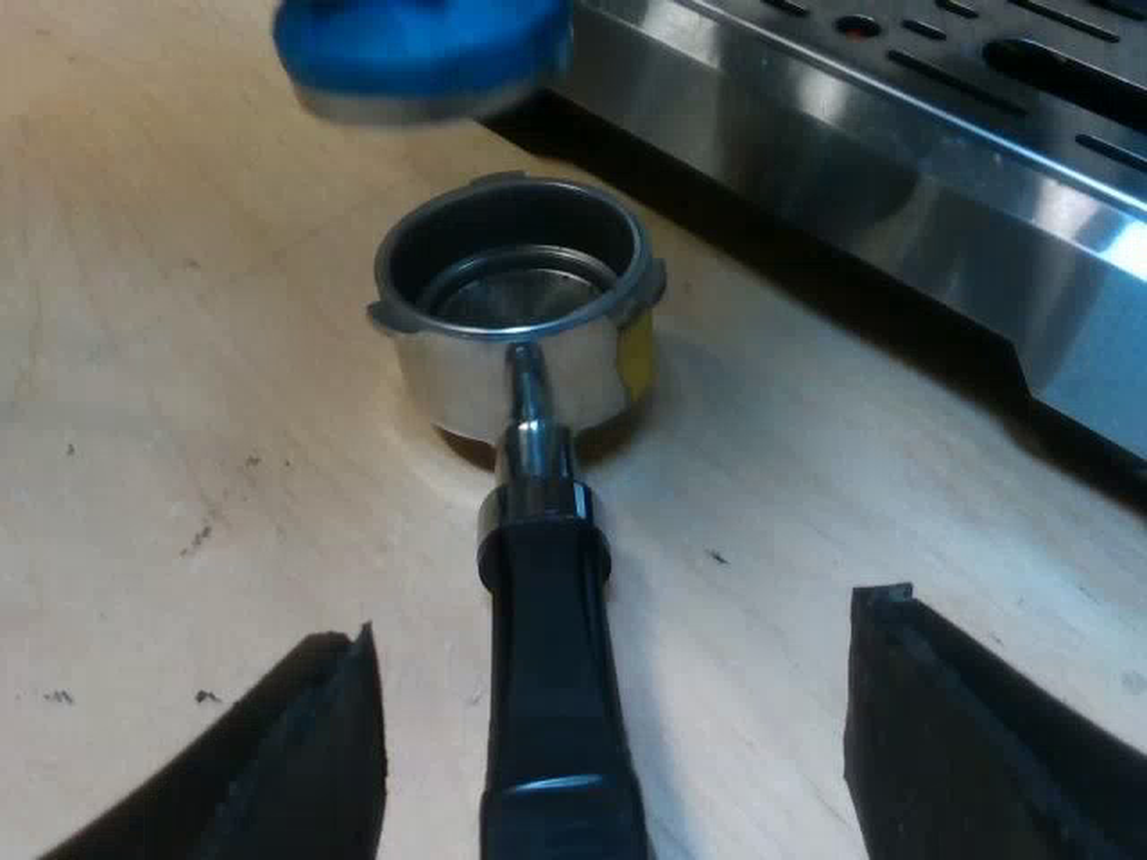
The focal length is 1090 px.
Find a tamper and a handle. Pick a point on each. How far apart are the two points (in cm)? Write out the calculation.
Tamper: pixel (422, 54), depth ≈ 17.1 cm
Handle: pixel (556, 715), depth ≈ 17.8 cm
Offset in the image plane ≈ 10.7 cm
Depth offset = 17.8 - 17.1 = 0.7 cm
Distance = √(offset in the image plane² + depth offset²) = √(10.7² + 0.7²) = 10.7 cm
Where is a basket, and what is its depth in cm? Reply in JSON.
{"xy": [511, 296], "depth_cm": 26.0}
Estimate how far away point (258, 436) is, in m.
0.25
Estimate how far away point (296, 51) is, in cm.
17.4
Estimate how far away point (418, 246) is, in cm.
24.8
